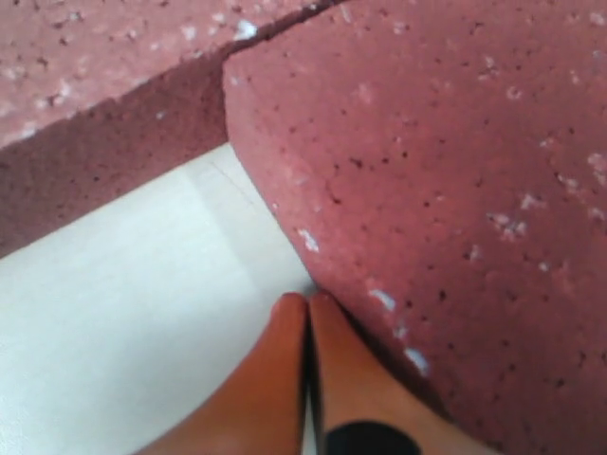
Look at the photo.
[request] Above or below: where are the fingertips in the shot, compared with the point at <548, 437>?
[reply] Above.
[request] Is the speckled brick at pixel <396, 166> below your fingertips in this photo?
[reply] No.
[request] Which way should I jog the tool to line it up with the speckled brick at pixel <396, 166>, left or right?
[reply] Right.
